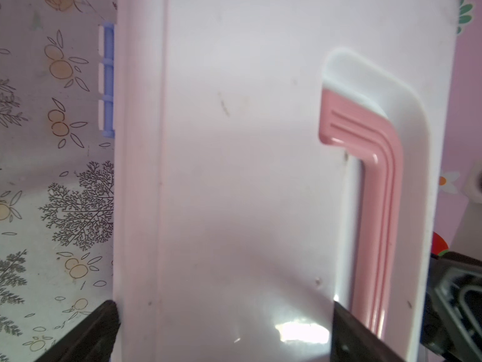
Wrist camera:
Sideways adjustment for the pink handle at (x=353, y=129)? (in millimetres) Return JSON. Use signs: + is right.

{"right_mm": 49}

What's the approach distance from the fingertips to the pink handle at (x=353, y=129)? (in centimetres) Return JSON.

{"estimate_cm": 1.6}

